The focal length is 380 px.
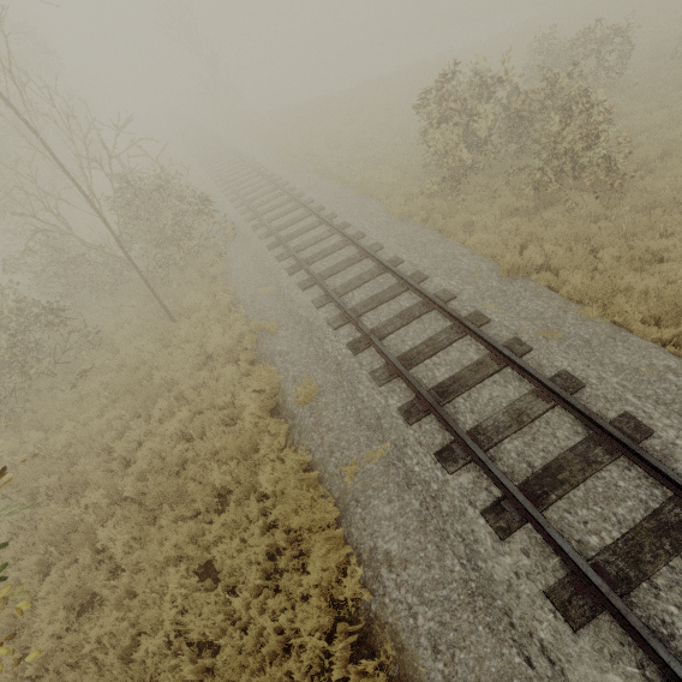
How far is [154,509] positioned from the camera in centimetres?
735

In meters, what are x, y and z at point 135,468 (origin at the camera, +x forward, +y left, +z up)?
(7.62, 3.99, -2.50)

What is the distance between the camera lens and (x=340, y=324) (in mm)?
8433

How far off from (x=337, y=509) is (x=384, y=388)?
2.17 meters

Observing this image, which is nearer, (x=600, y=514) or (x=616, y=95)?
(x=600, y=514)

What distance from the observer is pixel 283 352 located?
8.70m

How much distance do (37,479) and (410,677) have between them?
25.9 ft

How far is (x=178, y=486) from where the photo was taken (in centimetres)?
714

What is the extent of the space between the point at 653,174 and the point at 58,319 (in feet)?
52.5

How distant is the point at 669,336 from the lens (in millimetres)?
6239

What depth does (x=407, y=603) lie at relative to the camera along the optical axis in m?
4.51

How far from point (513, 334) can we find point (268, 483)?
502 cm

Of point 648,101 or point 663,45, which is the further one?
point 663,45

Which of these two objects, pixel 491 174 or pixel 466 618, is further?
pixel 491 174

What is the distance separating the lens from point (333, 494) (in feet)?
19.5

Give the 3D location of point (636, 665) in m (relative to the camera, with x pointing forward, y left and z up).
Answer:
(3.42, -2.78, -3.05)

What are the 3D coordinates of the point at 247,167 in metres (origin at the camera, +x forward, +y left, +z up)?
(20.26, 4.74, 8.92)

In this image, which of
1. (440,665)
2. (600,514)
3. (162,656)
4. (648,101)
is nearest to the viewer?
(440,665)

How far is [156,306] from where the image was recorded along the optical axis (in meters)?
12.3

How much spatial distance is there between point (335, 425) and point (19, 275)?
1954 cm

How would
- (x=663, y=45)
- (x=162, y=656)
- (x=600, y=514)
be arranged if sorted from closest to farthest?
(x=600, y=514) < (x=162, y=656) < (x=663, y=45)

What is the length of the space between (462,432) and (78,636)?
20.3 ft

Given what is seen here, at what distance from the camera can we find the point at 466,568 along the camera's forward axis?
4.54m
